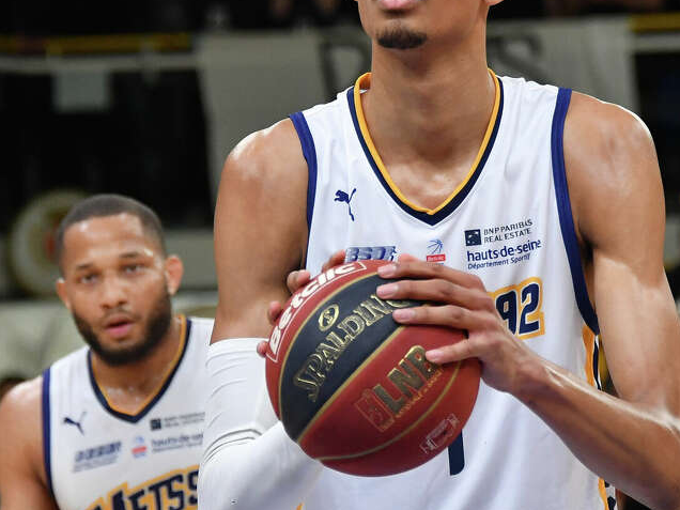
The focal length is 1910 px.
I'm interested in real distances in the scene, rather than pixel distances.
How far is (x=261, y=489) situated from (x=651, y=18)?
1104 cm

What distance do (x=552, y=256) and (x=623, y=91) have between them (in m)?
10.3

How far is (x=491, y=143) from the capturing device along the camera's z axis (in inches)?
156

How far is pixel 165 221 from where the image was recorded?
50.4 feet

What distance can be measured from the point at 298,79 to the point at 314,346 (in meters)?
11.2

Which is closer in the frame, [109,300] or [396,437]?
[396,437]

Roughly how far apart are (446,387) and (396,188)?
30.6 inches

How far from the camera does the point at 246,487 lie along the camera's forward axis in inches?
141

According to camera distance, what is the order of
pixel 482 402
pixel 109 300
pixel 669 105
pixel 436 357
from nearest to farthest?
pixel 436 357, pixel 482 402, pixel 109 300, pixel 669 105

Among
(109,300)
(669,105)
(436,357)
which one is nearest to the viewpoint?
(436,357)

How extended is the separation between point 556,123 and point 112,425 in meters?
2.31

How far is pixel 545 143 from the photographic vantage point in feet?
12.9

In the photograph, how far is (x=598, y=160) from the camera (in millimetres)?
3837

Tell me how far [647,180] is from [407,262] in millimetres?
737

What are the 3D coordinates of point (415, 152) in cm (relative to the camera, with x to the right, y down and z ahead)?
(16, -21, 399)

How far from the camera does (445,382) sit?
3239 millimetres

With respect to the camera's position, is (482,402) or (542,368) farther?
(482,402)

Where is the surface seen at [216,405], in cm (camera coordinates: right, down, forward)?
(-24, 30, 380)

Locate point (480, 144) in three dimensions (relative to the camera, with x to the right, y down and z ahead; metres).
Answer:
(0.29, -0.23, 3.97)

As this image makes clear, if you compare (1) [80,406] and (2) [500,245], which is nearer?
(2) [500,245]

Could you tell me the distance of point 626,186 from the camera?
3.77m

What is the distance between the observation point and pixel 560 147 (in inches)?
153

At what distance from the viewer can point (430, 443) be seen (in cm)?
331
